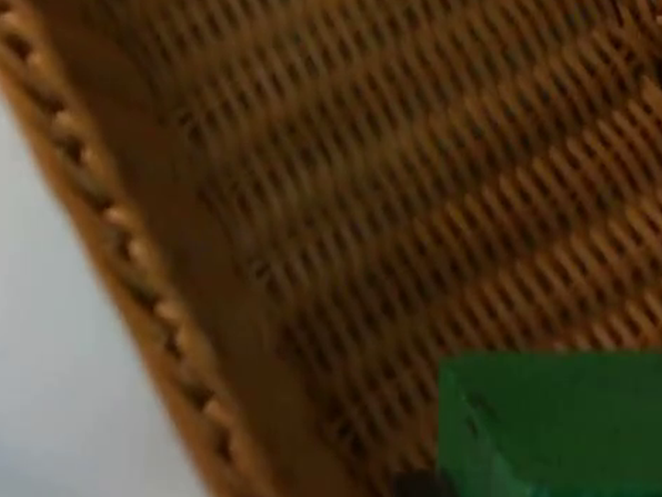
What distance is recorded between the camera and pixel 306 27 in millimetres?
246

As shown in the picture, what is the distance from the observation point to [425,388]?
22.3cm

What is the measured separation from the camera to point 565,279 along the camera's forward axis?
0.233 m

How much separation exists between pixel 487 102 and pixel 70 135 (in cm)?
11.8

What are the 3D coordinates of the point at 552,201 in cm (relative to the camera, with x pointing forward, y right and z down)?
(23.9, 6.0, -1.3)

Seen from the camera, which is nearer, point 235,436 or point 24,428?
point 235,436

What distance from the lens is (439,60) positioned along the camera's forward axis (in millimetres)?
247

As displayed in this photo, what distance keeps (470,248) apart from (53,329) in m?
0.115

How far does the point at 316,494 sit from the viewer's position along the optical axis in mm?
186

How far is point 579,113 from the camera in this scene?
0.246m

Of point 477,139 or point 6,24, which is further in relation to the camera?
point 477,139

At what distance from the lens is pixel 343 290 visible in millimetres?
228

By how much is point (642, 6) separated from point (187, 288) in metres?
0.155

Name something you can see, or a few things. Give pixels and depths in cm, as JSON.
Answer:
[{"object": "green cube", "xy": [608, 480], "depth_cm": 7.8}]

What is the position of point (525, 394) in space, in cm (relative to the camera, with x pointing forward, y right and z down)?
(10.8, 2.4, 1.8)

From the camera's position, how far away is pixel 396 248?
232 millimetres

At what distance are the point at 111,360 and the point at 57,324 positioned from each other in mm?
18

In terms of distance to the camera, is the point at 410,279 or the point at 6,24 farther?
the point at 410,279
